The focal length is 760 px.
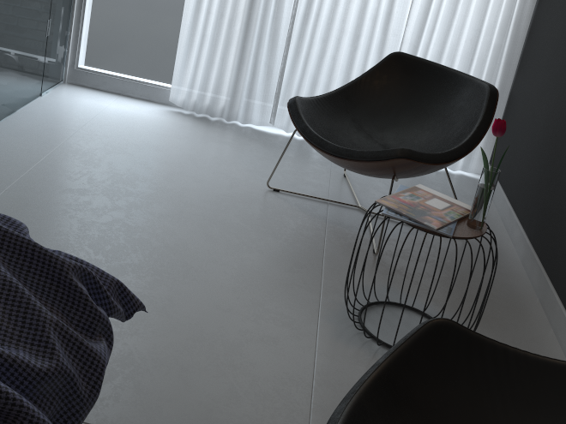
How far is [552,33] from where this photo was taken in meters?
3.60

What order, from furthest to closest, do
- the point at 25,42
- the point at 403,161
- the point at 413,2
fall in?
1. the point at 413,2
2. the point at 25,42
3. the point at 403,161

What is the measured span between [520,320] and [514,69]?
1.70 meters

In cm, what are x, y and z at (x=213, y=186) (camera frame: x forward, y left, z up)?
(346, 31, 12)

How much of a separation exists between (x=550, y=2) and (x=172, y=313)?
8.18ft

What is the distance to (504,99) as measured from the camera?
4177 mm

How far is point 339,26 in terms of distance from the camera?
13.5ft

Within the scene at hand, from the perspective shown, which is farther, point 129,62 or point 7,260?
point 129,62

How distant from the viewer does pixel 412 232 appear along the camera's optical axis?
136 inches

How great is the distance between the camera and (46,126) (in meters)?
3.71

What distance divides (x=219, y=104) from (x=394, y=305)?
194cm

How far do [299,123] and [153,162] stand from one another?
2.50 feet

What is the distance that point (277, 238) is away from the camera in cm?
311

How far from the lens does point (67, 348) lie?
1.34 metres

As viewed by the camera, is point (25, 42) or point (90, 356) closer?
point (90, 356)

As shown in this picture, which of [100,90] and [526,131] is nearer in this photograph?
[526,131]

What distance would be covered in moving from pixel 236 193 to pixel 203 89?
1.06 metres

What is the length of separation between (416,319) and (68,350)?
64.8 inches

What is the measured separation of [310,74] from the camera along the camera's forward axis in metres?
4.25

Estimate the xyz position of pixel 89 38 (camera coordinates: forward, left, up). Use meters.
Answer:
(4.37, 1.15, 1.03)

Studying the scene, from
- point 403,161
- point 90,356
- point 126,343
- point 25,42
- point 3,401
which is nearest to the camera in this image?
point 3,401

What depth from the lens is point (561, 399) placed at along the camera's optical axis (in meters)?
1.75

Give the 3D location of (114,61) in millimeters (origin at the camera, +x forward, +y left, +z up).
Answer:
(4411, 1007, 897)
